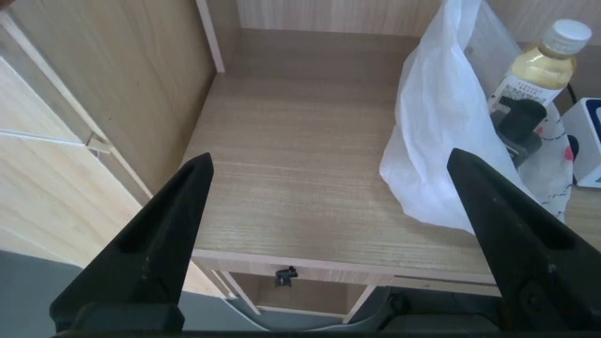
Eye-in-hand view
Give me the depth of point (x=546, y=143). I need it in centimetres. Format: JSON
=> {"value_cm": 43}
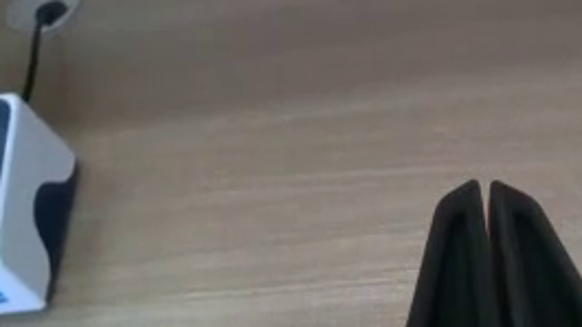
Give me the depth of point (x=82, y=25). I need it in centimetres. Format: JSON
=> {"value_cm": 55}
